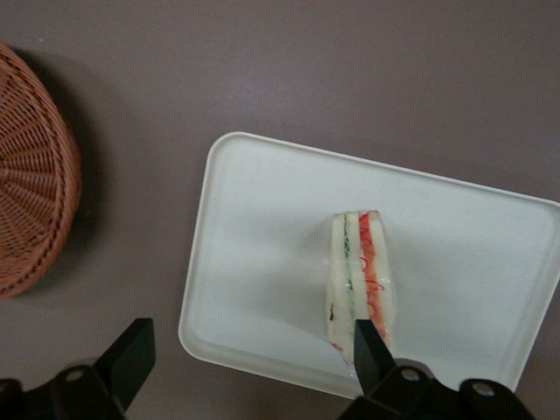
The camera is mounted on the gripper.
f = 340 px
Please estimate the fingertips' distance from the tray at (262, 227). Report lengths in meters. Leave out the unit. 0.214
